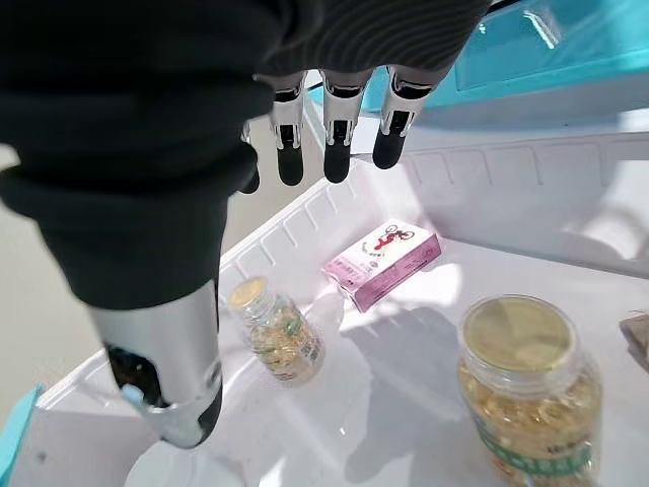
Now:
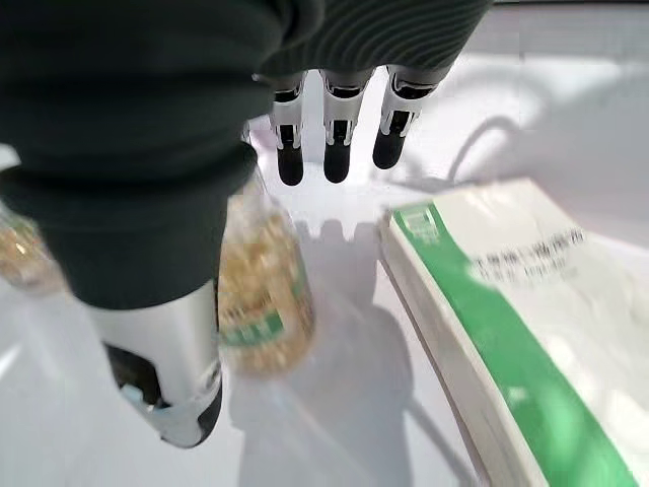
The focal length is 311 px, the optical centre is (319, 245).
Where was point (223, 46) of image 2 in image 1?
on the gripper
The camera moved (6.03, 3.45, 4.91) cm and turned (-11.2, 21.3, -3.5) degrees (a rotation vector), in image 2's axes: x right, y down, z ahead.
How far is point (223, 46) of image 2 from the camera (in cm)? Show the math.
In image 1: it moves with the camera, so can't triangulate
Depth ≈ 4.8 cm
